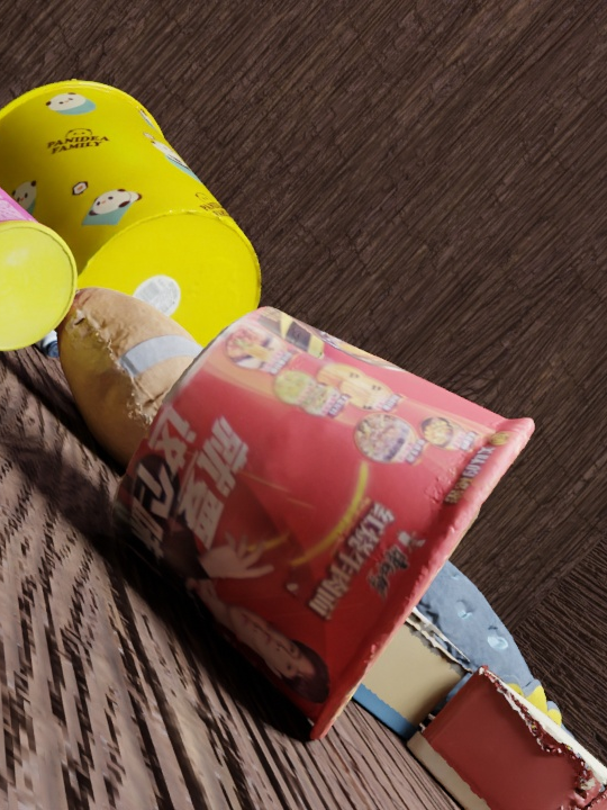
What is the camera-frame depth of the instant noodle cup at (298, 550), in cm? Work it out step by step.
Edge pixels: (523, 419), (311, 738)
Actual size across the view: about 14.4 cm
Size in the image = sqrt((523 - 311)^2 + (738 - 419)^2) = 383 px
Focal length: about 1030 px
Depth = focal length * actual size / size in the image = 1030 * 14.4 / 383 = 38.7 cm
